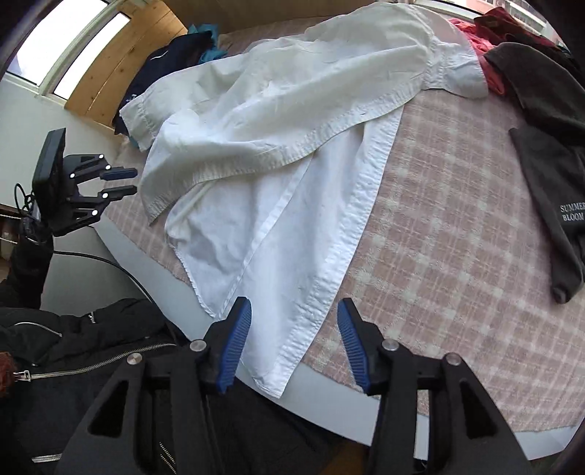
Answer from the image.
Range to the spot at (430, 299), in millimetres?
184 millimetres

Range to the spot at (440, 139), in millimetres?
194 millimetres

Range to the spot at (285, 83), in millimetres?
226 millimetres

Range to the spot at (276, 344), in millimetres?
220 millimetres

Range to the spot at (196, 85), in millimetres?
273 millimetres

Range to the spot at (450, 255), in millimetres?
182 millimetres

